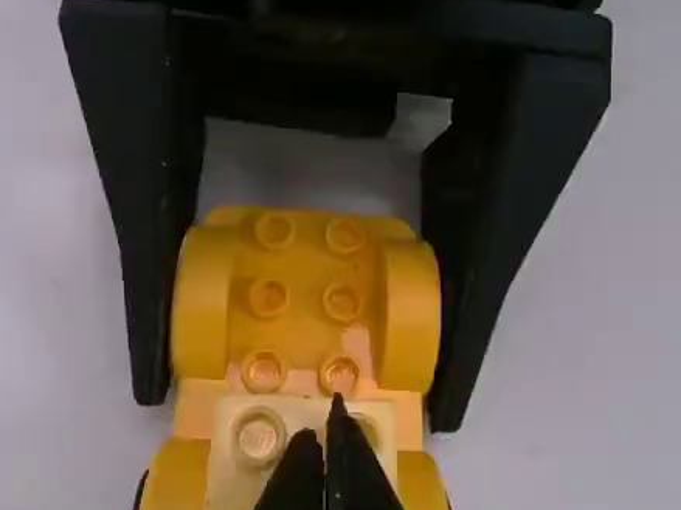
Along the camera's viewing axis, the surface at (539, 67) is 110 mm out.
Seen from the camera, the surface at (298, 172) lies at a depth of 172 mm.
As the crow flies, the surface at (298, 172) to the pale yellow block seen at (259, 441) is 84 mm.
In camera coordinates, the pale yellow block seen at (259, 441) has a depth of 110 mm.
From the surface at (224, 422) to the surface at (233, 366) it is 15 mm.
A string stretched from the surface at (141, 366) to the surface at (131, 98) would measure 53 mm.
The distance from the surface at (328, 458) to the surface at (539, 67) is 77 mm.
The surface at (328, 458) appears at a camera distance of 83 mm.
